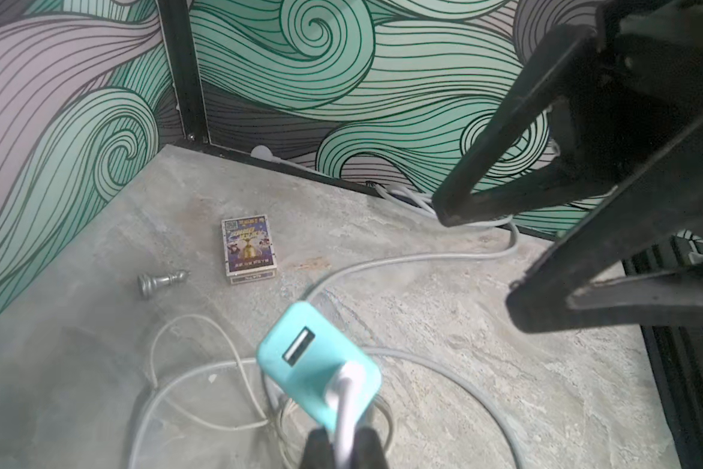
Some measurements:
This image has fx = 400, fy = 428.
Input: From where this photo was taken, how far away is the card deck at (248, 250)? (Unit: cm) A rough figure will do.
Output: 50
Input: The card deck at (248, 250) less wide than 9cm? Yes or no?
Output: yes
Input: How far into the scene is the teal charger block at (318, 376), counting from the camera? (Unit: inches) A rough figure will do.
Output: 5
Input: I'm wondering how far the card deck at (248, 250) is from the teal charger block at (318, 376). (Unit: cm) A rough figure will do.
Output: 38
